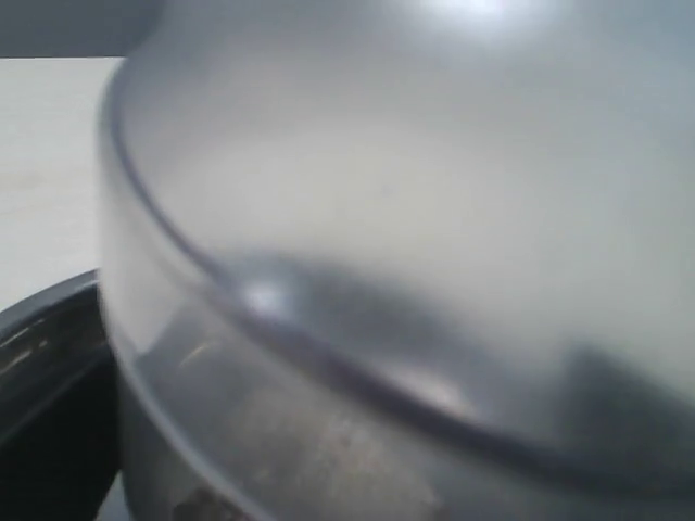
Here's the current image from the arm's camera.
(1) For this image, determine the depth of the spot at (77, 212). Give it in inches. Number only.
Solution: 10.9
(2) Need depth of the spot at (39, 225) from the camera. Give it in inches. Number only.
Solution: 10.4
(3) Find the distance between the spot at (60, 177) and the camera. Give it in inches. Number only.
Solution: 11.7
(4) Work out how far the spot at (39, 225) is from the spot at (60, 177). Give it in inches. Number only.
Solution: 1.8
